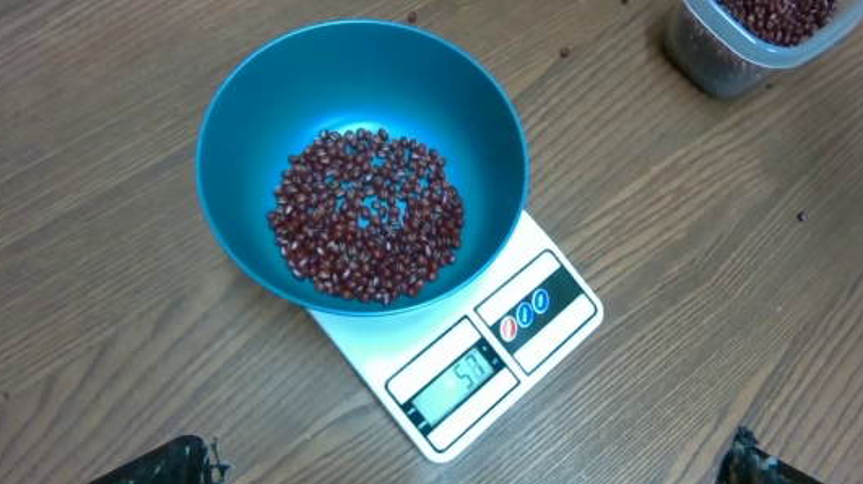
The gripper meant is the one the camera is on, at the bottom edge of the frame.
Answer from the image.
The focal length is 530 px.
[INFO] in-hand camera vertical offset from the gripper axis to the blue bowl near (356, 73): Up by 2 inches
[INFO] axial distance tip to the white scale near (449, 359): 8 inches
[INFO] the white scale horizontal side vs hand: Left
[INFO] the blue bowl lateral position vs fingertips: Left by 3 inches
